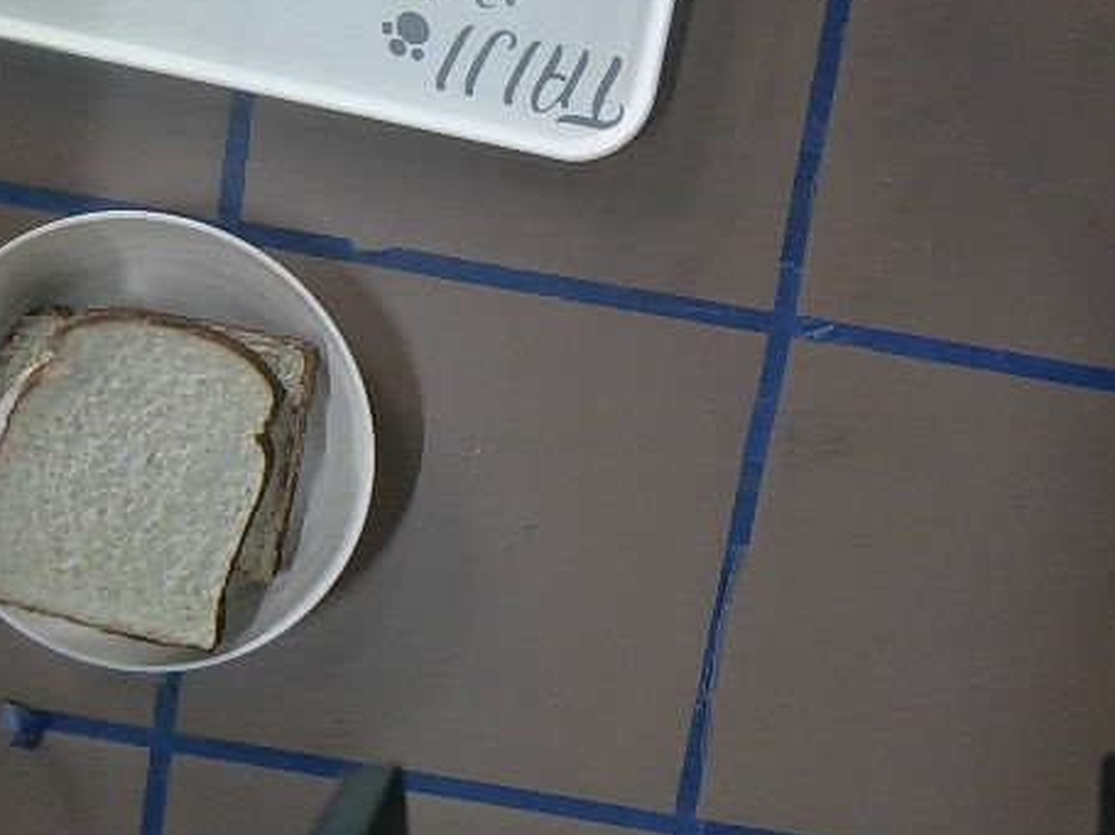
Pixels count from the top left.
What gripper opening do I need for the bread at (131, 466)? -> Width-wise, the bread at (131, 466) comes in at 10.2 cm.
